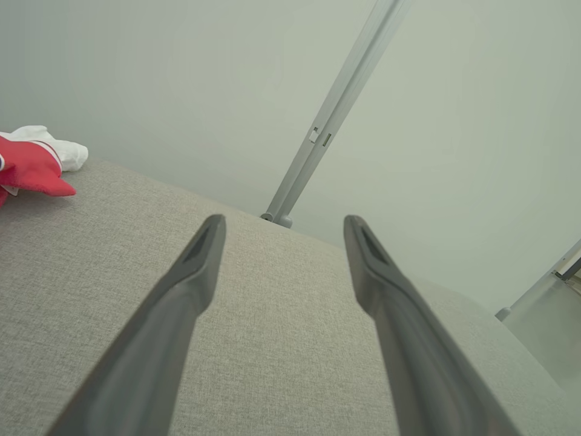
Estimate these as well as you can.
viewer distance to point (x=401, y=200) (meters)	0.875
3D distance between point (x=258, y=341) and point (x=543, y=255) (meters)	1.185
sensor-to-point (x=284, y=351) distance (meters)	0.283
point (x=104, y=29) or point (x=258, y=341) farther away	point (x=104, y=29)
point (x=543, y=255) distance to camera (meters)	1.043
